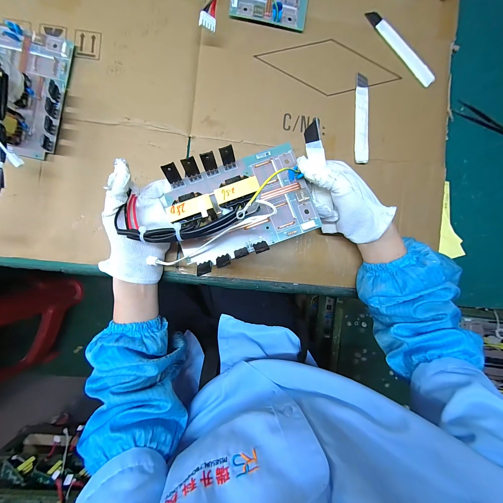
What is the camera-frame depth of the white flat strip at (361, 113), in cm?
34.4
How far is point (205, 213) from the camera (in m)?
0.219
